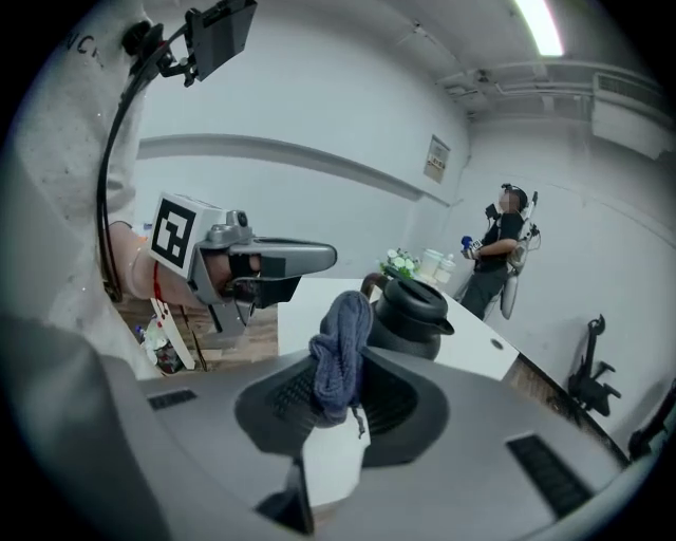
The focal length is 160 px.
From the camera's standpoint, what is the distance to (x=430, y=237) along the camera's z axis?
245.2 cm

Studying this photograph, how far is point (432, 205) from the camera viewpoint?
2160 mm

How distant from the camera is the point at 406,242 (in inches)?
90.44

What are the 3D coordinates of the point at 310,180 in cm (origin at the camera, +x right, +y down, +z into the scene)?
(-31.1, -88.1, 144.8)

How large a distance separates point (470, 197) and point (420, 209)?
35.00 inches

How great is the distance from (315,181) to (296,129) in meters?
0.52

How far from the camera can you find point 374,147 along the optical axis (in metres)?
1.41

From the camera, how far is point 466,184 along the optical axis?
198.9 centimetres

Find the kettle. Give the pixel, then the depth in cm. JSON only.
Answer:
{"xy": [417, 316], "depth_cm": 17.1}

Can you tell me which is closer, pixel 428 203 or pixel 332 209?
pixel 332 209

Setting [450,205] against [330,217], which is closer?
[330,217]

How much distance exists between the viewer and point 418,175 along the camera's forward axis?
1.75 m

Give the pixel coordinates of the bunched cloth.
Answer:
(340, 352)

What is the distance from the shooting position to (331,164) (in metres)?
1.45

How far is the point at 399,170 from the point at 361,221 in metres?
0.76

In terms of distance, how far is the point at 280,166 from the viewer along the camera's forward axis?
1288 mm

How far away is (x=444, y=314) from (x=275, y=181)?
5.367ft

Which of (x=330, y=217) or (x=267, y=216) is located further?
(x=330, y=217)

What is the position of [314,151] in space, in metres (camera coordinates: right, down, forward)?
(-0.264, -1.137, 1.332)
